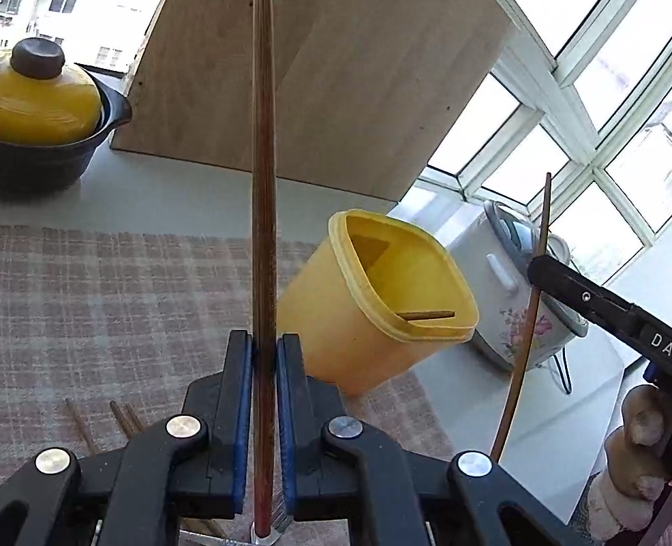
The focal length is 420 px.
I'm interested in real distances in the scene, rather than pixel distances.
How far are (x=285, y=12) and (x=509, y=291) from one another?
0.44 m

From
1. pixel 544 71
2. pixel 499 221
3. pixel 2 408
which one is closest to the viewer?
pixel 2 408

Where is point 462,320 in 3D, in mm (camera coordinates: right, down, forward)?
(111, 42, 355)

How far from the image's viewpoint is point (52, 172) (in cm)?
28.4

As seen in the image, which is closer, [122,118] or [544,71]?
[122,118]

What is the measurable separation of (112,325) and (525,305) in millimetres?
507

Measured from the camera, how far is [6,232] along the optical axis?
0.859 ft

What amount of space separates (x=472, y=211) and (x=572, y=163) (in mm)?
783

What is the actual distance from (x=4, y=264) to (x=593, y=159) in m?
1.87

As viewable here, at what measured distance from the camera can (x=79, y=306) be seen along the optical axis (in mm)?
277

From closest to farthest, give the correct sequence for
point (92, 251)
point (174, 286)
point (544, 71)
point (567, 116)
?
1. point (92, 251)
2. point (174, 286)
3. point (544, 71)
4. point (567, 116)

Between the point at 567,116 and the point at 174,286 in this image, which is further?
the point at 567,116

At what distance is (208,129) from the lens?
18.11 inches

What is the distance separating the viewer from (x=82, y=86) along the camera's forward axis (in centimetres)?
29.4

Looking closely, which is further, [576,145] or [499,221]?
[576,145]

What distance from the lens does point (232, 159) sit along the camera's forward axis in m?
0.52

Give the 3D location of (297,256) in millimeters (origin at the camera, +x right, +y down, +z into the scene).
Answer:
(-44, -19, 488)

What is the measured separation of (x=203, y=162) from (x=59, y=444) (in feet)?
1.25

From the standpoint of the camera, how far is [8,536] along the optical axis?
0.135 feet

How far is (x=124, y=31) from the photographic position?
0.41 m

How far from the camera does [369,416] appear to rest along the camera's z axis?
40.2cm

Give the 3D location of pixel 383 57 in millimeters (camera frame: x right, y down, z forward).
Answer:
(74, -287, 516)

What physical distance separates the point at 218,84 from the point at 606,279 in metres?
1.71
